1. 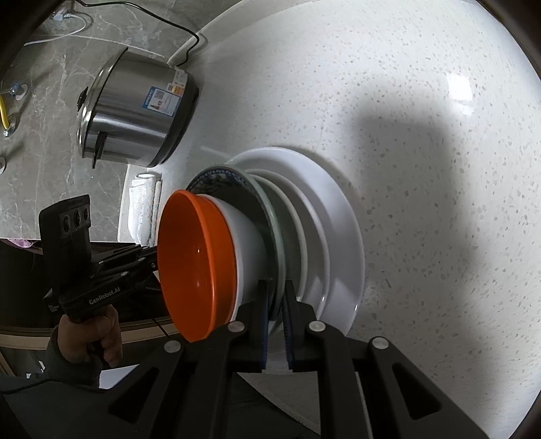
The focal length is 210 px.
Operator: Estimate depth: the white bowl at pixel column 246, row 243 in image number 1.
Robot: 12.2cm
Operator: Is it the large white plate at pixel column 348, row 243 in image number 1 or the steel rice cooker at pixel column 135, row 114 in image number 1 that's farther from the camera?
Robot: The steel rice cooker
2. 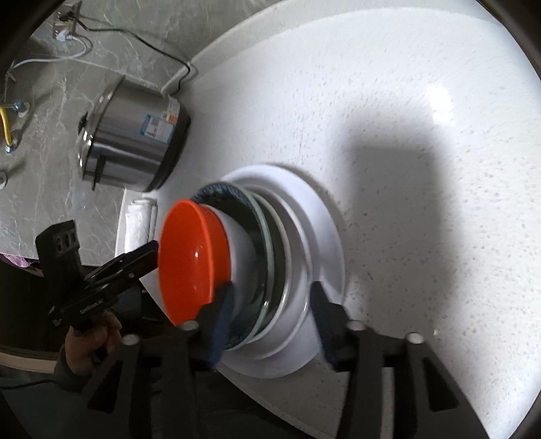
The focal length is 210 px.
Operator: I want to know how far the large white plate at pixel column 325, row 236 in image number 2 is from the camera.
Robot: 14.8cm
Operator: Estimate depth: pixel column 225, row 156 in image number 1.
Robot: 24.4cm
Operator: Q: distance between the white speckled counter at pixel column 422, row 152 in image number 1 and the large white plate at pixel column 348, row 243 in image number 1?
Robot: 8.6cm
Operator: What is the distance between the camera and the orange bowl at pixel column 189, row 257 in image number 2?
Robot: 19.6cm
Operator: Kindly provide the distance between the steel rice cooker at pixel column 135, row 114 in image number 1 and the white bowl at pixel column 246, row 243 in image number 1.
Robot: 31.4cm
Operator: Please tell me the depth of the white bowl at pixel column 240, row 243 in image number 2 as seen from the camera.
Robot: 13.3cm
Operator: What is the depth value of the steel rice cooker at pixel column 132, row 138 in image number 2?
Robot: 27.7cm
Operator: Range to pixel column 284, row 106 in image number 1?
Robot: 18.3cm
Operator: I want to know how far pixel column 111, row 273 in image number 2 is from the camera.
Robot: 16.4cm
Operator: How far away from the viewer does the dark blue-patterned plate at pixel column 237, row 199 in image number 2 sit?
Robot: 15.7cm
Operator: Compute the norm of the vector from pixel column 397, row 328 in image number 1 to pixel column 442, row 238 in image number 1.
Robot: 6.9cm
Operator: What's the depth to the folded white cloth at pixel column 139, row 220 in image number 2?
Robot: 41.8cm
